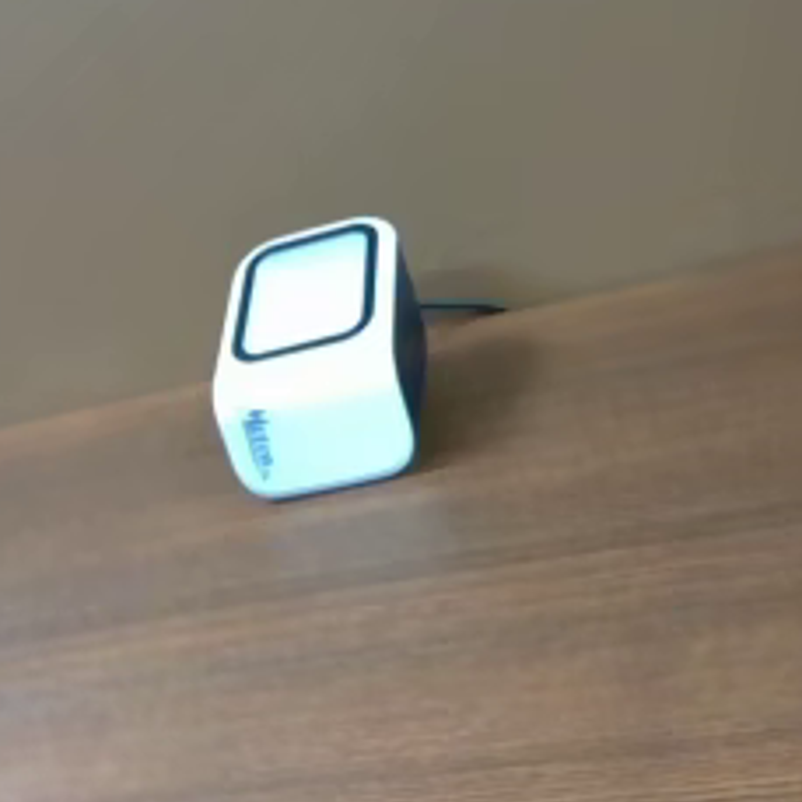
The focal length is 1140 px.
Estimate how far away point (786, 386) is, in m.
0.484
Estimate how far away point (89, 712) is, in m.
0.434
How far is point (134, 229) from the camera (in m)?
0.652
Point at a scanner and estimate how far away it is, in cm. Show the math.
Location: (320, 365)
Opposite edges: (259, 494), (395, 233)
Apparent span = sqrt((395 - 259)^2 + (494 - 233)^2) = 294 px
True span ≈ 14.0 cm
Depth = focal length * true span / apparent span = 1140 * 14.0 / 294 = 54.3 cm
